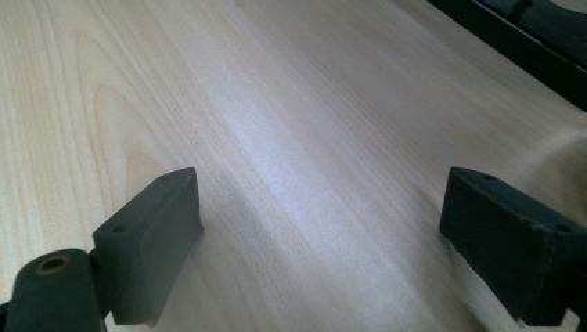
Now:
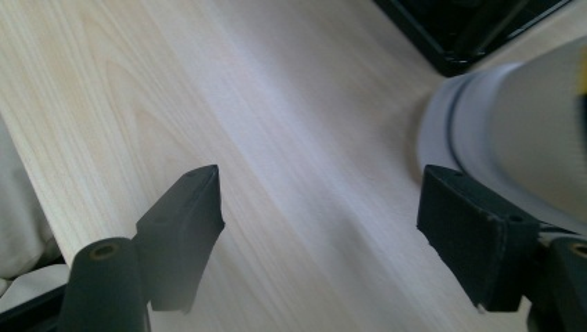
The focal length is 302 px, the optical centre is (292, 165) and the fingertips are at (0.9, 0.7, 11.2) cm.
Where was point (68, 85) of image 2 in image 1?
[34, 113]
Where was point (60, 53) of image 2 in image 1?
[33, 74]
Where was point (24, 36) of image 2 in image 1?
out of view
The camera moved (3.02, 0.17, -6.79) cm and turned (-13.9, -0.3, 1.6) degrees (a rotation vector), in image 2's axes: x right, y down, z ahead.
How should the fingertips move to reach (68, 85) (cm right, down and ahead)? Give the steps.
Same point in image 1: (34, 113)
Lens distortion: small
Corrected for the turn = (34, 113) rotated by (13.9, 0.3, -1.6) degrees = (16, 41)
Shift in x = 16 - 68 = -52 px
Pixels from centre = 16 - 292 = -276 px
Depth = (focal length * move right - pixels from centre * move ahead) / shift = (302 * 3.02 - (-276) * (-6.79)) / (-52) = (912.04 - 1874.04) / (-52) = -962 / (-52) = 18.5 cm
Right of the camera: about -13.9 cm
Down from the camera: about -5.0 cm
From the fingertips = (right, down, depth) - fingertips = (-13.9, -5.0, 18.5) - (0.9, 0.7, 11.2) = (-14.8, -5.7, 7.3) cm
Between the fingers? no
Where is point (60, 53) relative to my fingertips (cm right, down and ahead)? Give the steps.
Same point in image 1: (33, 74)
Lens distortion: small
Corrected for the turn = (33, 74) rotated by (13.9, 0.3, -1.6) degrees = (4, -5)
Shift in y = -5 - 53 = -58 px
Pixels from centre = -5 - 165 = -170 px
Depth = (focal length * move down - pixels from centre * move ahead) / shift = (302 * 0.17 - (-170) * (-6.79)) / (-58) = (51.34 - 1154.3) / (-58) = -1102.96 / (-58) = 19.0 cm
Right of the camera: about -14.8 cm
Down from the camera: about -7.2 cm
From the fingertips = (right, down, depth) - fingertips = (-14.8, -7.2, 19.0) - (0.9, 0.7, 11.2) = (-15.7, -7.9, 7.8) cm
Between the fingers? no
